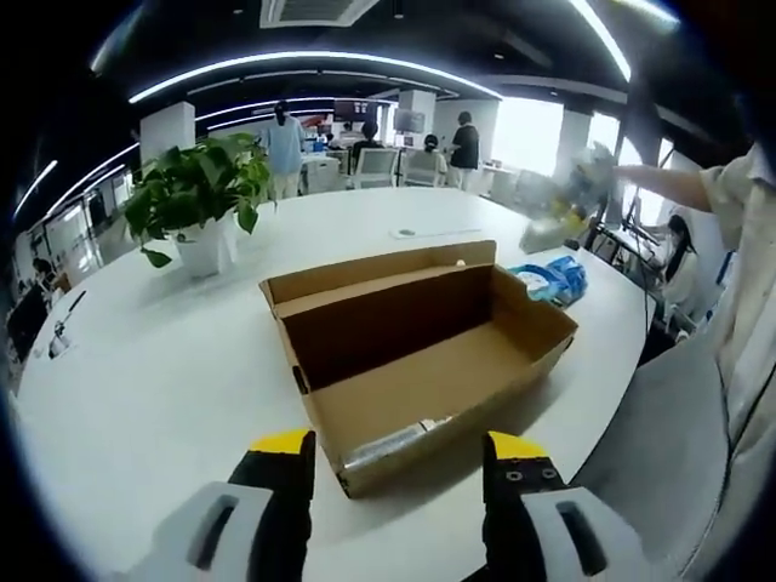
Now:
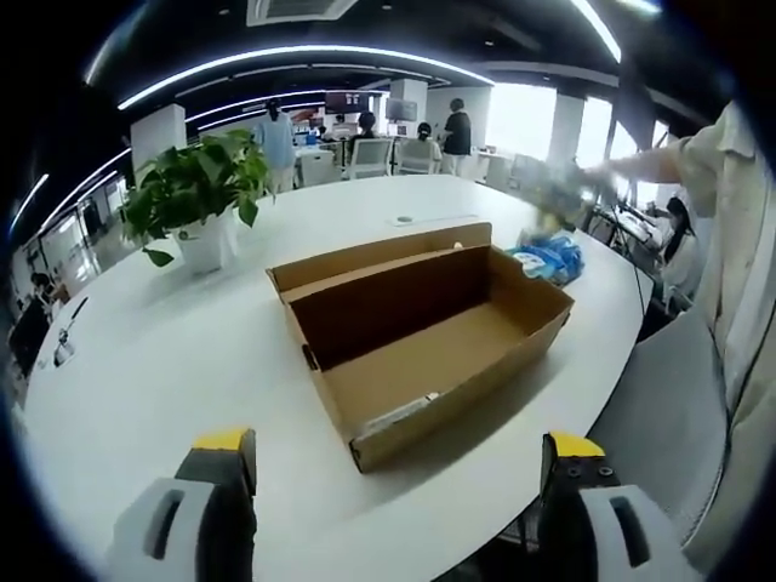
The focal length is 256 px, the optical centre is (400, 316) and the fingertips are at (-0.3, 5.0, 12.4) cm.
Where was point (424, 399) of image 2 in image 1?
[418, 426]
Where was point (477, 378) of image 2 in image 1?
[475, 409]
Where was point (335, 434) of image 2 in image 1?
[324, 457]
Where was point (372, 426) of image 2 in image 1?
[362, 453]
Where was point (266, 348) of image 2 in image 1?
[259, 359]
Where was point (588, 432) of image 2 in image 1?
[586, 460]
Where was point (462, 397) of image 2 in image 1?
[458, 426]
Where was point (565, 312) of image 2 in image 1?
[569, 337]
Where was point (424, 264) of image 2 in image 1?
[426, 283]
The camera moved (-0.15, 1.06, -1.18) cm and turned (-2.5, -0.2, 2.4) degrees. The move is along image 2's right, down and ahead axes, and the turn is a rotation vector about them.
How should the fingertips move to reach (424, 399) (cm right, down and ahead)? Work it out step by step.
Match in image 1: (418, 426)
Lens distortion: too large to triangulate
Depth ≈ 23.1 cm
Right of the camera ≈ 2.2 cm
Down from the camera ≈ 7.7 cm
Offset = (right, down, depth) − fingertips = (2.2, 7.7, 23.1) − (-0.3, 5.0, 12.4) = (2.5, 2.7, 10.7) cm
Between the fingers? no
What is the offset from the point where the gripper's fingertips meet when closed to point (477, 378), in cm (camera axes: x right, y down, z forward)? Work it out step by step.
Match in image 1: (475, 409)
Lens distortion: too large to triangulate
Depth ≈ 18.9 cm
Right of the camera ≈ 6.0 cm
Down from the camera ≈ 4.8 cm
Offset = (right, down, depth) − fingertips = (6.0, 4.8, 18.9) − (-0.3, 5.0, 12.4) = (6.3, -0.2, 6.5) cm
Between the fingers? no
